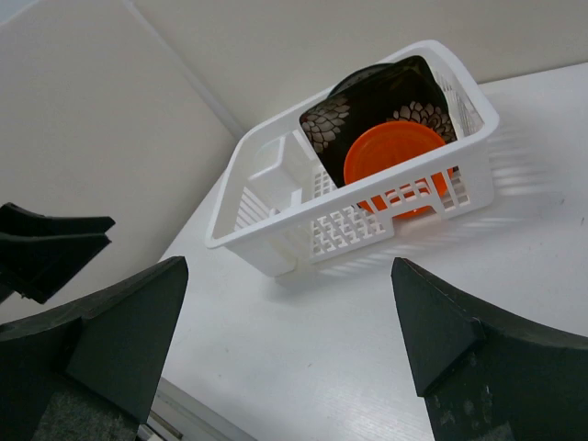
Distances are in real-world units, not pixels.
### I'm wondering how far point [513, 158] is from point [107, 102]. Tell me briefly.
I get 86.5 centimeters.

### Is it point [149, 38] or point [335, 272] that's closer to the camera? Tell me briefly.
Point [335, 272] is nearer the lens.

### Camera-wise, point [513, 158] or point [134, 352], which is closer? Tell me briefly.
Point [134, 352] is closest.

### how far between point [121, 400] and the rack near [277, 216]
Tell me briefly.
Somewhere around 39.8 centimeters.

